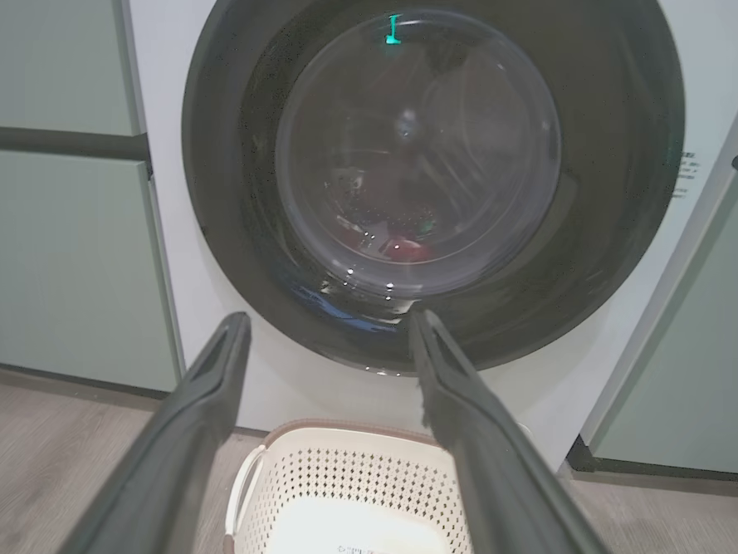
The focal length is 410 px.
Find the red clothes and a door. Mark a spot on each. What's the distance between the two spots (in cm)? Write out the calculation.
Red clothes: pixel (404, 251), depth ≈ 50.2 cm
Door: pixel (626, 153), depth ≈ 36.5 cm
Gap in the image plane ≈ 19.9 cm
Depth gap = 50.2 - 36.5 = 13.7 cm
Distance = √(gap in the image plane² + depth gap²) = √(19.9² + 13.7²) = 24.2 cm
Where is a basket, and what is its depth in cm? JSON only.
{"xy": [344, 478], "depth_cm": 58.6}
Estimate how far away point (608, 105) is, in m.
0.354
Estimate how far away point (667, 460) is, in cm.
58.9
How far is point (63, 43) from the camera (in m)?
0.418
